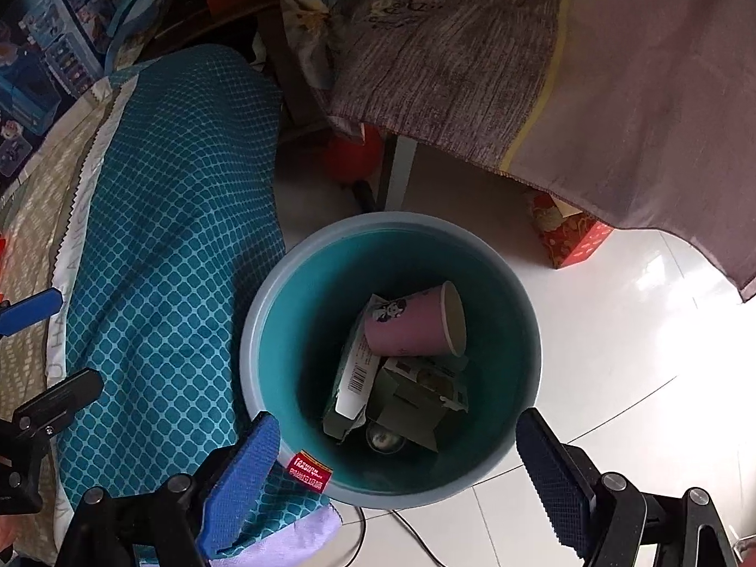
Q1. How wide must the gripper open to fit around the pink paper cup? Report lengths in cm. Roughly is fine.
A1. Approx. 6 centimetres

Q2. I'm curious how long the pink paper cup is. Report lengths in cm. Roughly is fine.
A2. Approx. 10 centimetres

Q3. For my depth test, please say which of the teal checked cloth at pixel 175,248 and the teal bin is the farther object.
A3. The teal bin

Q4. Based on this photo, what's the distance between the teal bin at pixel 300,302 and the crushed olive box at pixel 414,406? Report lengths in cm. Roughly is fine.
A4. Approx. 15 centimetres

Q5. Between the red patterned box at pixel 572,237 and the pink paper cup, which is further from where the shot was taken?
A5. The red patterned box

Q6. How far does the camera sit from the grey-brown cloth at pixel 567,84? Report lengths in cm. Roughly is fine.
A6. Approx. 26 centimetres

